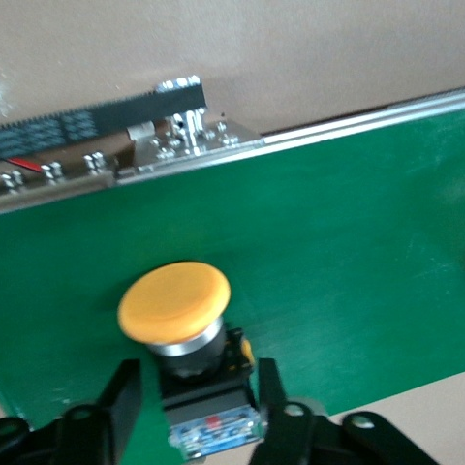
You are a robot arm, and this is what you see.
Query: To put the conveyor belt near (346,232) dead centre, is aiming the camera a bit more to the left the correct fix?
Result: No.
Query: A bar sliding in from the right side of the image would reach which one last, the yellow-capped button near (176,309) or the conveyor belt near (346,232)?
Result: The yellow-capped button.
